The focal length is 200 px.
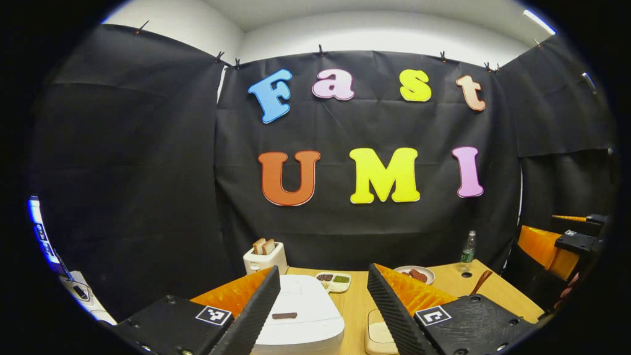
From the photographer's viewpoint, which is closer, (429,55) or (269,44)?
(429,55)

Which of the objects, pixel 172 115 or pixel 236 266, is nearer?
pixel 172 115

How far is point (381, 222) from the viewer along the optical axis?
851 millimetres

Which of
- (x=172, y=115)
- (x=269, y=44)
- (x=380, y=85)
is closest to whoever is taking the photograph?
(x=172, y=115)

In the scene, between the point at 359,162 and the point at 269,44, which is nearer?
the point at 359,162

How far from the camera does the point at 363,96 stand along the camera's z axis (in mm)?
905

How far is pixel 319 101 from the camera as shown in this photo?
941 millimetres

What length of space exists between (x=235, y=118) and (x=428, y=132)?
1011 millimetres

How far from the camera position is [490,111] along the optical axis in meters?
0.71

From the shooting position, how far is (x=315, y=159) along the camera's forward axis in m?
0.93

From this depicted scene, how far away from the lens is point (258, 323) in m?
0.07

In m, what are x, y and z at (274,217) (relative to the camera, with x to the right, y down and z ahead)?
(-0.198, 0.217, 0.923)

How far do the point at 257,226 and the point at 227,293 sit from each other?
896mm

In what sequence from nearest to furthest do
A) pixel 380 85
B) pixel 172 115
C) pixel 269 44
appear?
pixel 172 115 → pixel 380 85 → pixel 269 44

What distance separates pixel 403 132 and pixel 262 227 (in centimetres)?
86.6

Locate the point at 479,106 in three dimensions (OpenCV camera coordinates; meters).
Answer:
(0.895, -0.465, 0.739)

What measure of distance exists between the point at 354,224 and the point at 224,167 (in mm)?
736

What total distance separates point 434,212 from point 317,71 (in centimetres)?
103.0

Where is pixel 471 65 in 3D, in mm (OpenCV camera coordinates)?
(954, -823, 738)

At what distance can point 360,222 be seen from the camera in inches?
34.09

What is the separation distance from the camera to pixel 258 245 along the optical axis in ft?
2.24

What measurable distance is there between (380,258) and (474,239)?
0.45 metres

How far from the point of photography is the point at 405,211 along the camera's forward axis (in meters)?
0.84
